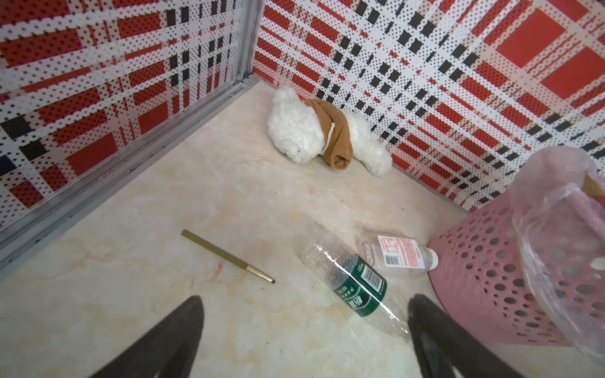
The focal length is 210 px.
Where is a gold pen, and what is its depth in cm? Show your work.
Pixel: (227, 255)
Endpoints: (182, 231), (275, 282)
Size in the image = √((275 - 182)² + (282 - 231)²) = 106 px
True size ≈ 14.5 cm
Depth = focal length · true size / size in the image = 210 · 14.5 / 106 = 28.7 cm
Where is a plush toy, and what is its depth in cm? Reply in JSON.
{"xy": [304, 131], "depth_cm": 38.9}
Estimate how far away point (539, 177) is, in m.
0.29
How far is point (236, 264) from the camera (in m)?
0.30
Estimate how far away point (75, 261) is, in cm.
23.6
